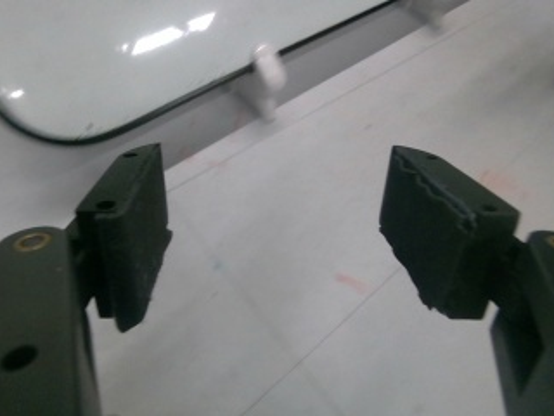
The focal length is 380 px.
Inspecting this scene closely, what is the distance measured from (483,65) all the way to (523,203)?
0.116 meters

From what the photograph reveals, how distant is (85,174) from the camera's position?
0.168 m

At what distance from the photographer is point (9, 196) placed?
15.6 centimetres

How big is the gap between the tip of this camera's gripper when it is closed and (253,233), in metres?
0.065

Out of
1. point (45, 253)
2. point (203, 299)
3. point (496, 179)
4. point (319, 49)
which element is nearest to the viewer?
point (45, 253)

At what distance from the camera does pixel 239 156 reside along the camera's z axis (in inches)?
7.48

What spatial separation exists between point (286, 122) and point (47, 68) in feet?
0.386

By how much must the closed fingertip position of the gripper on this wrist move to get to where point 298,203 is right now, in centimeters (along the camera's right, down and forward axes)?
(1.2, 0.2, 7.5)

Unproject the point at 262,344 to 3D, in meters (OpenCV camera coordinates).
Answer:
(-0.006, 0.053, 0.146)

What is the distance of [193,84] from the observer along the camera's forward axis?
0.164m

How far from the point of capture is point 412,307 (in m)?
0.167

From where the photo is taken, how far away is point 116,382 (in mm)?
128

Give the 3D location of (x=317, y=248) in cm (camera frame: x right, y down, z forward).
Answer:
(1.8, 1.8, 17.2)

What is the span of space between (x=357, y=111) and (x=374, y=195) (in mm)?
57

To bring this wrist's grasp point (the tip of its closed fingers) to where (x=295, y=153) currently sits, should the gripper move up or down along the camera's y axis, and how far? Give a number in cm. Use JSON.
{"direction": "up", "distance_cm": 2.4}

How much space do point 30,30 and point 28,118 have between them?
0.102 feet

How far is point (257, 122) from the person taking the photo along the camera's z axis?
204mm

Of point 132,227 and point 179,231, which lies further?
point 179,231

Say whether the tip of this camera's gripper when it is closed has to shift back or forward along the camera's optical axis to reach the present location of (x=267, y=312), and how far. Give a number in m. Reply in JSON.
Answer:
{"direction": "forward", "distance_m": 0.045}

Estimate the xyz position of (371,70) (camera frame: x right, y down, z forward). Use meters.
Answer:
(0.060, -0.089, 0.246)

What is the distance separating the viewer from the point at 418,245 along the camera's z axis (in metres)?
0.097

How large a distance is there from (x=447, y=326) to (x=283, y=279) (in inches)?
2.89

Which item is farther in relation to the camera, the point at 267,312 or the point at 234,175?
the point at 234,175

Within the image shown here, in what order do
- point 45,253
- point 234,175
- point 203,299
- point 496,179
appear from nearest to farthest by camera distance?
1. point 45,253
2. point 203,299
3. point 234,175
4. point 496,179

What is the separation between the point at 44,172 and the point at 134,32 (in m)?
0.075

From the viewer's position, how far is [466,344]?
0.163 metres

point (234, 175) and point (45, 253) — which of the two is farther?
point (234, 175)
